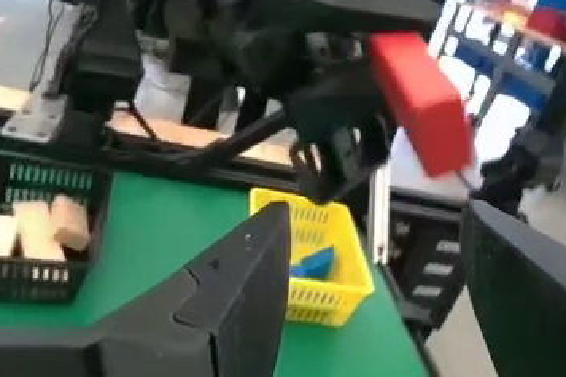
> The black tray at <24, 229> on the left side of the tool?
Yes
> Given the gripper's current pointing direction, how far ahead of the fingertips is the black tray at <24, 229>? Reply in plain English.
The axial distance from the jaws to the black tray at <24, 229> is 11.7 in.
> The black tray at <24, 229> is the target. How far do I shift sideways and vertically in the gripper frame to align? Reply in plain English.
In gripper coordinates, pointing the fingers straight at the black tray at <24, 229> calls for a shift of 10.8 in left and 6.6 in down.
